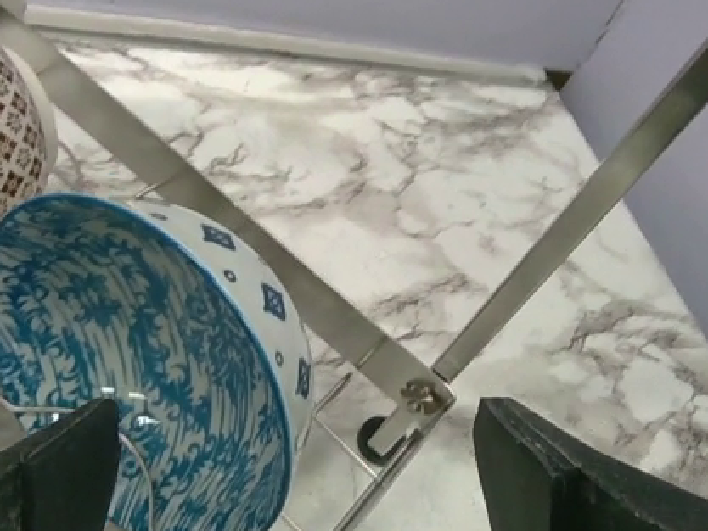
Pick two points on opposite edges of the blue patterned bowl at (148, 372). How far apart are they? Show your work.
Actual size ≈ 10.8 cm
Opposite edges: (20, 205), (285, 501)
Apparent size = √((285 - 20)² + (501 - 205)²) = 397 px
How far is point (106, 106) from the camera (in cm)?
28.4
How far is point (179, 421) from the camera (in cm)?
24.5
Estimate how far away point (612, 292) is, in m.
0.437
